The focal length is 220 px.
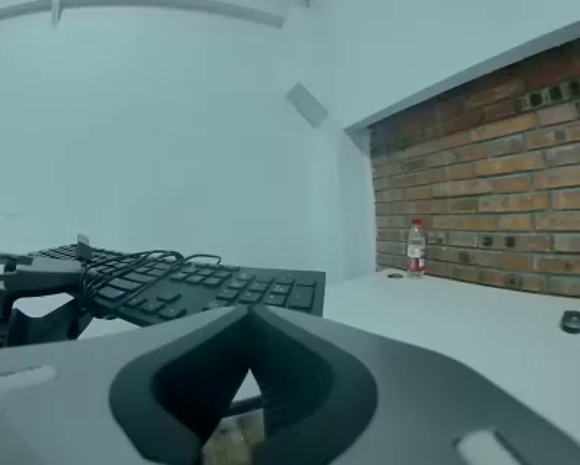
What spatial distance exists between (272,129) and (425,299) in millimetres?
963

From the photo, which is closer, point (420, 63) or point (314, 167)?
point (420, 63)

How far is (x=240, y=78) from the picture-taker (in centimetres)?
93.9

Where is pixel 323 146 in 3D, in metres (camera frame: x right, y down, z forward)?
(0.182, -0.437, 1.093)

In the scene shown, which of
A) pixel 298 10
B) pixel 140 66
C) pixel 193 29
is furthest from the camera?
pixel 298 10

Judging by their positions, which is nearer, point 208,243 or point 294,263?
point 208,243

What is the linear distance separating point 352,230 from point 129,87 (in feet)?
4.115

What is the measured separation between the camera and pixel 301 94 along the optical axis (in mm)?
981

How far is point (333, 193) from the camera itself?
1.060 metres

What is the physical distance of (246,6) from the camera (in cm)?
86.0

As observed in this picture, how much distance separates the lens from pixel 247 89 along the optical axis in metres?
0.960

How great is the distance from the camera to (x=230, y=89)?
3.023 feet

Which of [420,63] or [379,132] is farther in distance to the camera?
[379,132]

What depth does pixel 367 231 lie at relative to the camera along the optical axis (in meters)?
1.095

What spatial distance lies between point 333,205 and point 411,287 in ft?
1.639

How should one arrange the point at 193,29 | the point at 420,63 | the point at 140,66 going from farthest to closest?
the point at 193,29 > the point at 140,66 > the point at 420,63

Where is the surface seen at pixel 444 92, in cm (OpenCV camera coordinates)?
(62.9, -51.5, 69.1)

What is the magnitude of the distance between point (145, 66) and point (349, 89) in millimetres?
995

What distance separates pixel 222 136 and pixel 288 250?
0.632m

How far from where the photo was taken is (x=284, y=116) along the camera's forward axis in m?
1.053

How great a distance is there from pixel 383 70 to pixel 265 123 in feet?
1.946

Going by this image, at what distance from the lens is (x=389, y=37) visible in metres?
0.677

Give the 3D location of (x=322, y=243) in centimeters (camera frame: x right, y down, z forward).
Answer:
(16.6, 5.7, 115.4)
